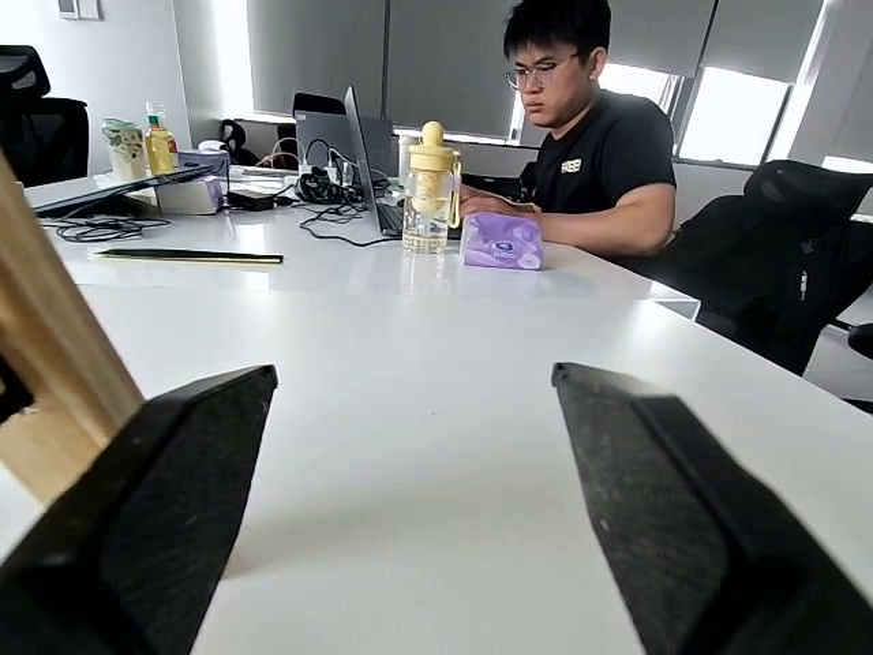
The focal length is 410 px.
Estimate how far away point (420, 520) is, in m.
0.19
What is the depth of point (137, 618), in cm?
5.8
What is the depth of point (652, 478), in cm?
6.4
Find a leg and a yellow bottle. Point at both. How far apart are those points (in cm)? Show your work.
Leg: at (49, 369), depth ≈ 9.4 cm
Yellow bottle: at (427, 188), depth ≈ 62.4 cm
Gap across the image ≈ 26.3 cm
Depth gap = 62.4 - 9.4 = 53.0 cm
Distance = √(gap across the image² + depth gap²) = √(26.3² + 53.0²) = 59.2 cm
